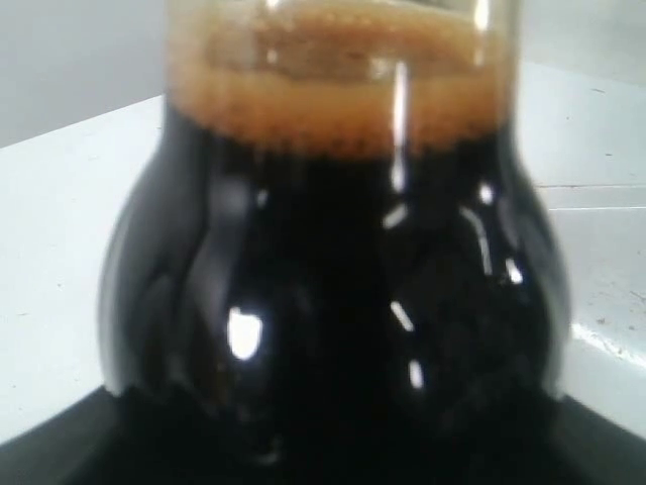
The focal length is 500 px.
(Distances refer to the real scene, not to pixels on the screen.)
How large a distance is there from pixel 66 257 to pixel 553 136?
430mm

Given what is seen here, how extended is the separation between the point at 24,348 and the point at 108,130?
0.261m

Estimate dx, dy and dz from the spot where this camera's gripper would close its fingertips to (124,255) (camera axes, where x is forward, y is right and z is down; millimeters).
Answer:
(207, -130, -9)

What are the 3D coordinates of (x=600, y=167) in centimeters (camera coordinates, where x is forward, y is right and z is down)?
(42.9, 23.8, -4.5)

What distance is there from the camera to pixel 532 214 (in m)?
0.371

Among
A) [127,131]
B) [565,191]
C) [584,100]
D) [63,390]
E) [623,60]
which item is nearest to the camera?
[63,390]

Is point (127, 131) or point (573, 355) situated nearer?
point (573, 355)

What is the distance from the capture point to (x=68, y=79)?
1.612 feet

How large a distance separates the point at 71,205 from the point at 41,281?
0.082 meters

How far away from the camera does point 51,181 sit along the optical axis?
1.290 ft

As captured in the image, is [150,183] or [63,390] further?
[150,183]

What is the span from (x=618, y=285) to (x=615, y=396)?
3.56 inches

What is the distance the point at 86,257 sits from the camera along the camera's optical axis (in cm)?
32.3

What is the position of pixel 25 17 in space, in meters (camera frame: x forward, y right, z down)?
(0.452, -0.266, -0.182)

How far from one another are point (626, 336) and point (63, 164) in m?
0.419

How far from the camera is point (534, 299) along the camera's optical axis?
302 mm

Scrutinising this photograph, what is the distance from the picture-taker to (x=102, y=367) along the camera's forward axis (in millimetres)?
252

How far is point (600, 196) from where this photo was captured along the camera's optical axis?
0.390m

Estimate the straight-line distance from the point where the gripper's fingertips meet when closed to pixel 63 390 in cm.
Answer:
18.2

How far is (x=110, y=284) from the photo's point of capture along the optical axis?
30.5 cm

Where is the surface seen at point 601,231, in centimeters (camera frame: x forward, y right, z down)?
(35.2, 19.6, 0.8)

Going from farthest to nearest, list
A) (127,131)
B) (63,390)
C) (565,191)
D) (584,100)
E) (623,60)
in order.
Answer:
(623,60) → (584,100) → (127,131) → (565,191) → (63,390)

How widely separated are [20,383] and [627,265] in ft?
1.164

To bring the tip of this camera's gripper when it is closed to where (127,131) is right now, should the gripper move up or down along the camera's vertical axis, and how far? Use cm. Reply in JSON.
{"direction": "up", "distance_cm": 11.5}

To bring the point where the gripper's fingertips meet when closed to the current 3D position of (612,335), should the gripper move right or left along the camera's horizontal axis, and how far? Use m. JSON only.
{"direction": "right", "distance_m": 0.155}

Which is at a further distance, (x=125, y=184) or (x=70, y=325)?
(x=125, y=184)

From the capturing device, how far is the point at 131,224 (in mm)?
353
